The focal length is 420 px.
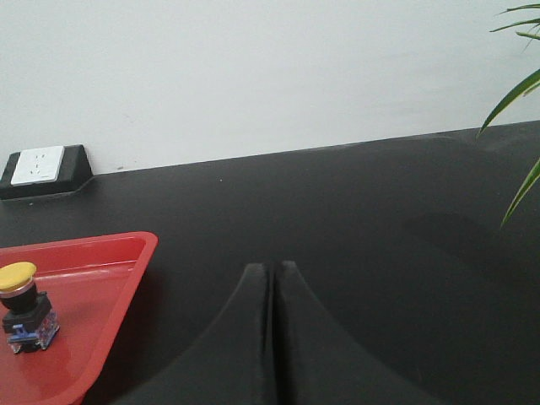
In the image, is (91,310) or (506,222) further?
(506,222)

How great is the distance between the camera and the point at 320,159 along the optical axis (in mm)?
799

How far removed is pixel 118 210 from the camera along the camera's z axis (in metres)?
0.692

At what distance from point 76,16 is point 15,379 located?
0.642 m

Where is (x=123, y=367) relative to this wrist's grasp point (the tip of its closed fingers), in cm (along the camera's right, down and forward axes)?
(-12.5, 12.3, 24.2)

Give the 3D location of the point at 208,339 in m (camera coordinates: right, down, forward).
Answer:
(-0.011, 0.028, 0.078)

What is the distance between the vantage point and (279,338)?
0.321 feet

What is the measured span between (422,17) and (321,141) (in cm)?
29.6

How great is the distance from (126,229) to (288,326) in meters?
0.575

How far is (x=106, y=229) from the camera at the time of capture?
631mm

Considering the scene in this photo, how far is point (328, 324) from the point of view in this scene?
0.277 ft

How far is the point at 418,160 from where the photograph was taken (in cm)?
73.3

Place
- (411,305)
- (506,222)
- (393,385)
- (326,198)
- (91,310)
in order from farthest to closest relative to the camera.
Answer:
(326,198), (506,222), (91,310), (411,305), (393,385)

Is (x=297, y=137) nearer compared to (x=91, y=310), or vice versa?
(x=91, y=310)

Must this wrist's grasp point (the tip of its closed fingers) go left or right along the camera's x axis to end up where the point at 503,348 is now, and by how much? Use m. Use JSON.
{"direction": "right", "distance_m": 0.185}

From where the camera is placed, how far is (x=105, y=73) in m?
0.811

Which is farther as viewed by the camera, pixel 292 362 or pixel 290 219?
pixel 290 219

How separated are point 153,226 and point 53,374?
0.901 feet

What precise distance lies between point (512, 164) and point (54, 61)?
831 mm

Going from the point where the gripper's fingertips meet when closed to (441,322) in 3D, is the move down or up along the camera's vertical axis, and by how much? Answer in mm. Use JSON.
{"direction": "down", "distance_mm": 86}

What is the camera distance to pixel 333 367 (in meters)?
0.069

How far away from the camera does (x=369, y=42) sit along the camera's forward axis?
798 millimetres

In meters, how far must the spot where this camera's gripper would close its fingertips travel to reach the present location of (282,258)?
0.376

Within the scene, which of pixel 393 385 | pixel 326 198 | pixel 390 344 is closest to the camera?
pixel 393 385

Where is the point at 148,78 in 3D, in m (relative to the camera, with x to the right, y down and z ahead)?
(-0.233, -0.218, 0.816)

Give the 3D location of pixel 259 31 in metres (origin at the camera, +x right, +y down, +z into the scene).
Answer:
(-0.018, -0.297, 0.784)

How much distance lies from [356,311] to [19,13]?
78.2cm
